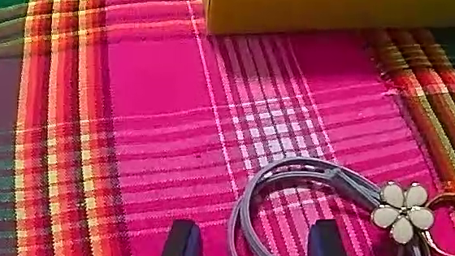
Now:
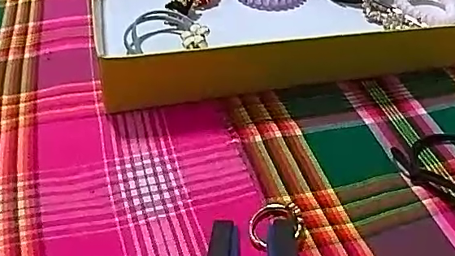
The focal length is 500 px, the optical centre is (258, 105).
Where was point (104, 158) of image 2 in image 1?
[212, 103]
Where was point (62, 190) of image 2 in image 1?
[152, 151]
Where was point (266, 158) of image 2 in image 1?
[435, 121]
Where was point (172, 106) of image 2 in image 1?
[301, 33]
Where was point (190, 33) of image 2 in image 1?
out of view
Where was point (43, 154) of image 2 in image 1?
[118, 90]
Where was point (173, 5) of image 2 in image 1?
out of view
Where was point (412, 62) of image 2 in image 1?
out of view
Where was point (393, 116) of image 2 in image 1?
out of view
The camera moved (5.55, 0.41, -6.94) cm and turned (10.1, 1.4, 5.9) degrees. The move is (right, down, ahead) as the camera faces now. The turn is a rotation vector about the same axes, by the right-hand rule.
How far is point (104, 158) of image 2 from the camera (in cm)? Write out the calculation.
Match in image 1: (212, 103)
Lens distortion: too large to triangulate
Estimated depth ≈ 22.6 cm
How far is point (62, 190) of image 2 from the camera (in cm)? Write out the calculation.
Match in image 1: (152, 151)
Lens distortion: too large to triangulate
Estimated depth ≈ 20.9 cm
